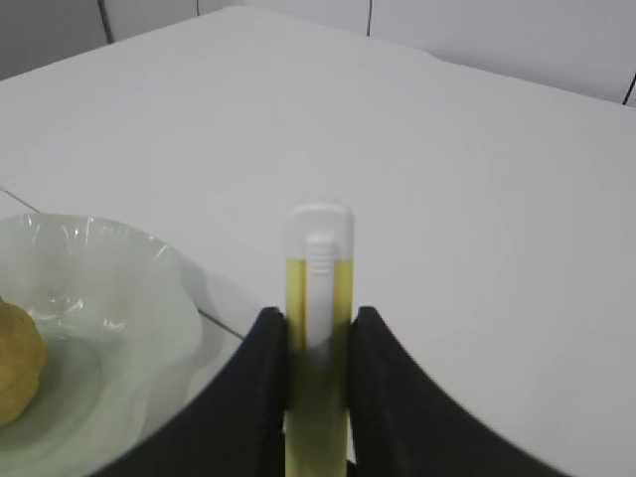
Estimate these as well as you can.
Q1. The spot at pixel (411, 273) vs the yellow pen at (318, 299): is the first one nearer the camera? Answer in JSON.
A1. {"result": false}

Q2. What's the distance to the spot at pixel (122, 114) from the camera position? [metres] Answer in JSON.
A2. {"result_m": 0.595}

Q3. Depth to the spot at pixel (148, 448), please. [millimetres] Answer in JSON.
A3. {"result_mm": 65}

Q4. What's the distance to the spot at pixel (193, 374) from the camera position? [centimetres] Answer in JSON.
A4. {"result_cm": 31.3}

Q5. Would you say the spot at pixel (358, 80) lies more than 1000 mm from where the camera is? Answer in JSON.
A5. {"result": false}

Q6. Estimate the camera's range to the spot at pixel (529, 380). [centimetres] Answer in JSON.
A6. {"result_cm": 31.1}

